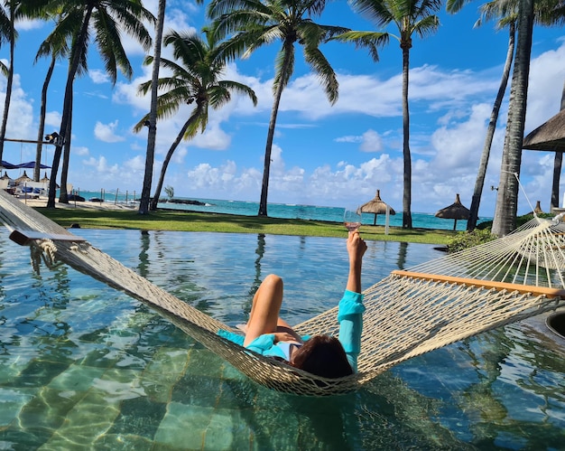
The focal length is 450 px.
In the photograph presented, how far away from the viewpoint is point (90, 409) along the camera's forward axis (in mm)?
2084

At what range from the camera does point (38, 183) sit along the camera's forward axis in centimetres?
1647

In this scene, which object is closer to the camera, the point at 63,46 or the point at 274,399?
the point at 274,399

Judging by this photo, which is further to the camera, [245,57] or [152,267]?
[245,57]

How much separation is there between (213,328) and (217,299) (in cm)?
179

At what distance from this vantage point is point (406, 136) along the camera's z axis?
14242mm

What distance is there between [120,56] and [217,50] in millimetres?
3348

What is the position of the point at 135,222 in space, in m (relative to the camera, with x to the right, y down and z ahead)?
(-3.30, -0.06, 10.19)

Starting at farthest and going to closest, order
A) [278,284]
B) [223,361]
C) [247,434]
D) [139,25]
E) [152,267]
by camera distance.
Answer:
1. [139,25]
2. [152,267]
3. [223,361]
4. [278,284]
5. [247,434]

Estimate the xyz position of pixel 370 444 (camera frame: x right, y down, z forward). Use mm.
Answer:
(377, 936, 1938)

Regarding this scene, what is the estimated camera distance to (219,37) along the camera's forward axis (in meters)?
15.5

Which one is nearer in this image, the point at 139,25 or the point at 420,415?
the point at 420,415

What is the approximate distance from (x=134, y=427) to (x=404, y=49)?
49.1 feet

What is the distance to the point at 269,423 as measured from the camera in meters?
2.08

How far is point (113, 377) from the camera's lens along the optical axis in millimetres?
2447

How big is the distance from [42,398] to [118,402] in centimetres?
36

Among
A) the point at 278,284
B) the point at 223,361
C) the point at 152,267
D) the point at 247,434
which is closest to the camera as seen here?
the point at 247,434

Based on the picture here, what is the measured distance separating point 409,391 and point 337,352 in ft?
2.76

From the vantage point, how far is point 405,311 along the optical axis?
2.80 meters

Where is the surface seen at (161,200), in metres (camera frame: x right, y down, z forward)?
(-12.05, -2.51, 44.91)

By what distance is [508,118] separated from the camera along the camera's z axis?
798cm

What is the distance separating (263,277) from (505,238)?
9.00 feet

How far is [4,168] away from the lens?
17.6 m
